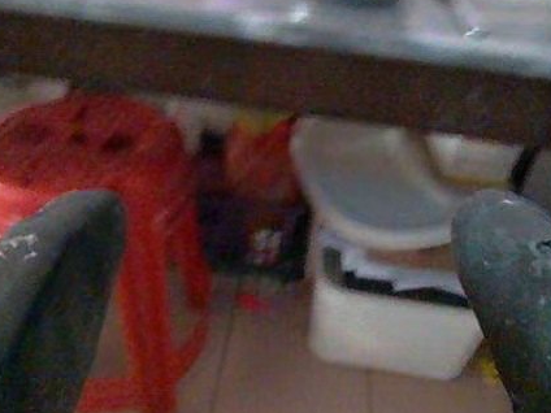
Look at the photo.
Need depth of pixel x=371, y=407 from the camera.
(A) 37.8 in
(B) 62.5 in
A
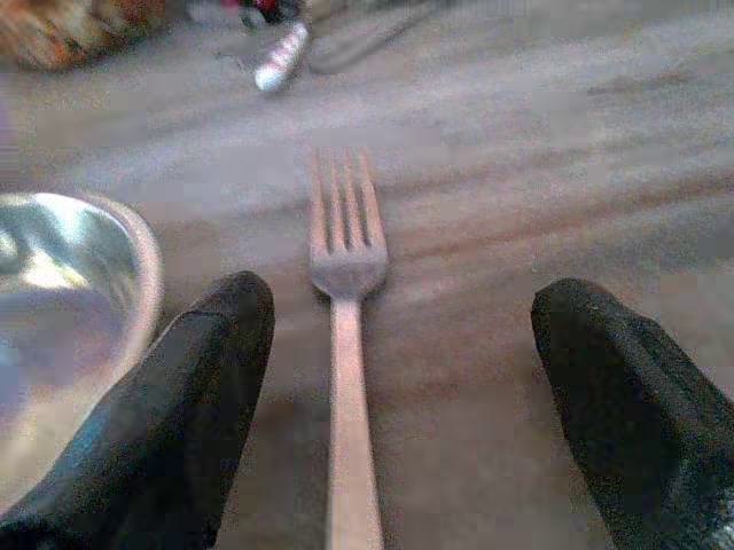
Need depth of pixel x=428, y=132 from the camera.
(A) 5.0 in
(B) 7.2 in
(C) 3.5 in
B
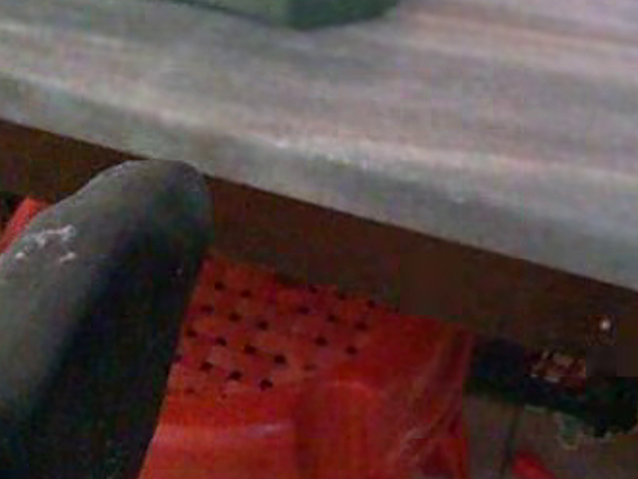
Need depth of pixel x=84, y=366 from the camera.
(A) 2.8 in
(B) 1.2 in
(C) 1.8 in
A
